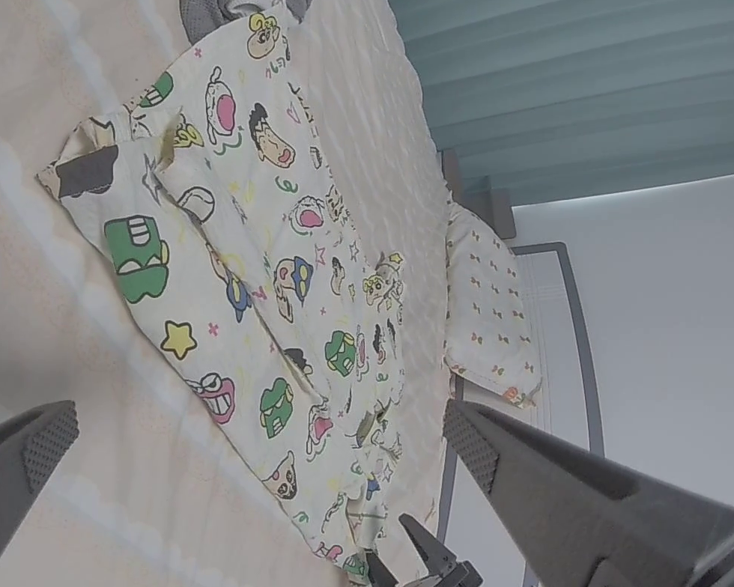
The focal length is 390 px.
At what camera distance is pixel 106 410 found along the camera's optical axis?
169 millimetres

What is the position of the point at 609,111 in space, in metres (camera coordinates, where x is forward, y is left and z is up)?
(1.497, -1.090, 0.713)

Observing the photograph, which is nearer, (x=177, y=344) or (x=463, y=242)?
(x=177, y=344)

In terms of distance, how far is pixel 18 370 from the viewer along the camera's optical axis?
0.124 metres

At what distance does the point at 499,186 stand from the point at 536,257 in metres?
0.468

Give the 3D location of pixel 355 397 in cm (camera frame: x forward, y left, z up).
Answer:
(48.0, 1.1, -12.7)

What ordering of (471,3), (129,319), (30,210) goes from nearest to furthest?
(30,210) < (129,319) < (471,3)

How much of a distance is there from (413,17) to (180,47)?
56.74 inches

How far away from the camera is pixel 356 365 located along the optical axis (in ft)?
1.537

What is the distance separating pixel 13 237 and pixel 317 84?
41.3 centimetres

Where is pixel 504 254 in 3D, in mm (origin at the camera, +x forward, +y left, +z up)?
(1527, -536, 139)

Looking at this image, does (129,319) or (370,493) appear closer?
(129,319)

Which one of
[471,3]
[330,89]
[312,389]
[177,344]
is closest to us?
[177,344]

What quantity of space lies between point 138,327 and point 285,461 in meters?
0.190

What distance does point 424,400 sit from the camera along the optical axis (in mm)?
844

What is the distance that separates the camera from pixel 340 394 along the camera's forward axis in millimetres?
419

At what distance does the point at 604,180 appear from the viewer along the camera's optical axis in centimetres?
175.9

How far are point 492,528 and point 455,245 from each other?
86.5cm

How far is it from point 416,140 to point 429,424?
731 mm

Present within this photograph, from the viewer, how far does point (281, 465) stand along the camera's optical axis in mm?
314

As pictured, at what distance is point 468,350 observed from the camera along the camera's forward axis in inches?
44.29

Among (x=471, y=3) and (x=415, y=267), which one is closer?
(x=415, y=267)

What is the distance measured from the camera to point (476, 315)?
1196mm
